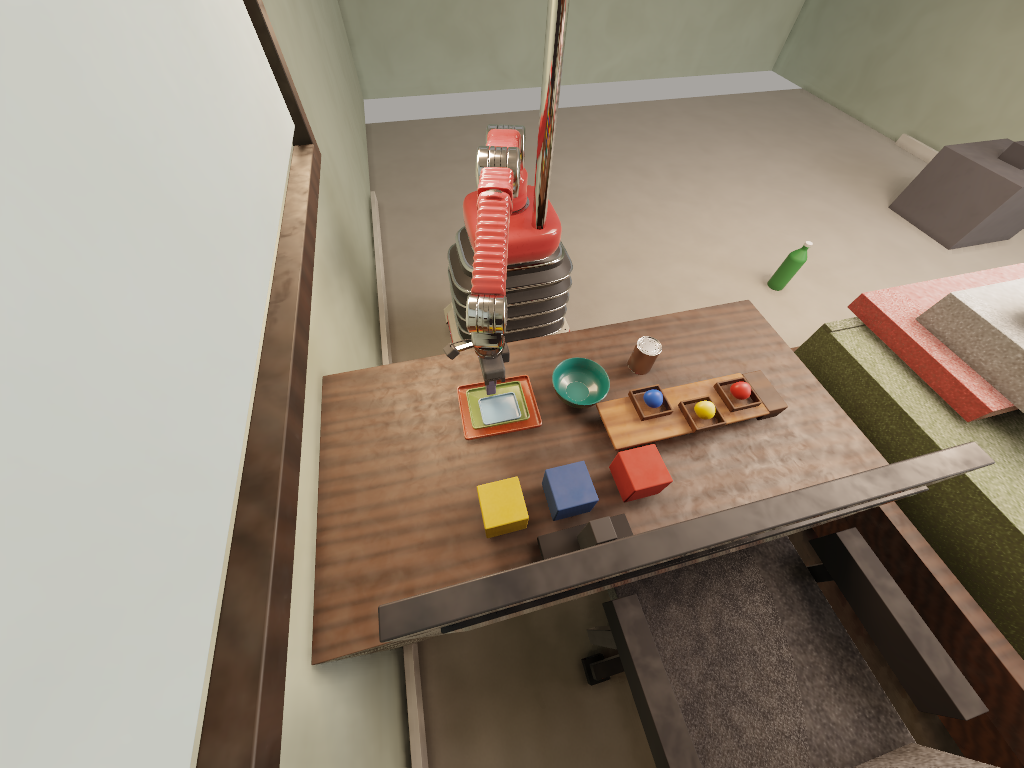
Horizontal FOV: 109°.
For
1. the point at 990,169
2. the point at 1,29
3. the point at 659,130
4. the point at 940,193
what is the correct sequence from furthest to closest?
the point at 659,130, the point at 940,193, the point at 990,169, the point at 1,29

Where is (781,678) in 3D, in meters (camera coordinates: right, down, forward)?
(0.645, 0.705, 0.877)

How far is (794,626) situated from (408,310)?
2.108 m

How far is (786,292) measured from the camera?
91.95 inches

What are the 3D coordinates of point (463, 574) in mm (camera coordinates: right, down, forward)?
(-100, 392, 753)

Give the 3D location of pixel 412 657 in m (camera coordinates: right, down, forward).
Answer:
(-0.325, 0.893, 1.195)

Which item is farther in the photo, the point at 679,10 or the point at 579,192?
the point at 679,10

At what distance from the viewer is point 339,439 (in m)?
0.912

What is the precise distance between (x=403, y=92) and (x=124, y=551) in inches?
195.77

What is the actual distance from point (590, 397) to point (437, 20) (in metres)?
4.402

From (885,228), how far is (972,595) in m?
2.861

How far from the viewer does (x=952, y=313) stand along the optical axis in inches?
45.26

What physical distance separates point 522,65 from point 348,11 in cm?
170.9

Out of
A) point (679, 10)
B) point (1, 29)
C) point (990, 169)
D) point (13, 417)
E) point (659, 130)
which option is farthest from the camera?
point (679, 10)

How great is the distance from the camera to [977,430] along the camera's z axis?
1103 mm

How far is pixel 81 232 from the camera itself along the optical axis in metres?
0.163

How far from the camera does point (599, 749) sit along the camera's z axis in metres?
1.150

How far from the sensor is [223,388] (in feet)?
0.789

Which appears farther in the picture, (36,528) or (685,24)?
(685,24)

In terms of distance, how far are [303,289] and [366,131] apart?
395.7 cm

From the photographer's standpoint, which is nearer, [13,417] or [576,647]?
[13,417]

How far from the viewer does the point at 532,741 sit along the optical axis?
1.156 metres

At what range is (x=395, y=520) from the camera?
809 millimetres
